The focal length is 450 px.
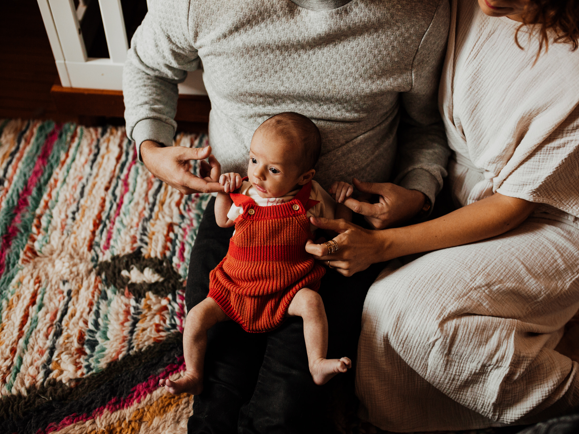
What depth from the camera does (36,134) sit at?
157cm

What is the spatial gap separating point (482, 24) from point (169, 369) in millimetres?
1021

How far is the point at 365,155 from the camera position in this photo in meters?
0.99

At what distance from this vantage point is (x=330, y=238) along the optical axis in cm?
98

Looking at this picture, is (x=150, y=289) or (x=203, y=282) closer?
(x=203, y=282)

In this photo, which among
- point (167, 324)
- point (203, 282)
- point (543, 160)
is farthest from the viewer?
point (167, 324)

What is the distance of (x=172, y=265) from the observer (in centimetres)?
128

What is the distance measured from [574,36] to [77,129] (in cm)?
150

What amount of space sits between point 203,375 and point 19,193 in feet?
3.07

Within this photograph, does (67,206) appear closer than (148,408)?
No

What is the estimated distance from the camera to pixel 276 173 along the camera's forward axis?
2.80 ft

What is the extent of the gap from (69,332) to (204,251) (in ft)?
1.43

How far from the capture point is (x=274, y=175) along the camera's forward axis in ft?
2.81

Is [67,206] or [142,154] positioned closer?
[142,154]

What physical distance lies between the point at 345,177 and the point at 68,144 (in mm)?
1051

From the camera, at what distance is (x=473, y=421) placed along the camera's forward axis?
3.22ft

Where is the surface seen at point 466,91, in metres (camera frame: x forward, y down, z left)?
(0.88, -0.25, -0.35)

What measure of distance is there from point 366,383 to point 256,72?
26.4 inches

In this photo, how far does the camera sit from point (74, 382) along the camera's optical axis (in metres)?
1.06

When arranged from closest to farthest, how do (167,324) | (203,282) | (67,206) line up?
(203,282) → (167,324) → (67,206)

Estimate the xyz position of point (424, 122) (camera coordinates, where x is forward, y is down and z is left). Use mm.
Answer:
(1039, -222, -317)

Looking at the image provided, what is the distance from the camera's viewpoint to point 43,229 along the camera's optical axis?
1.33 meters

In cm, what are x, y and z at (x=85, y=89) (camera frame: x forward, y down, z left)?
(147, -41, 66)
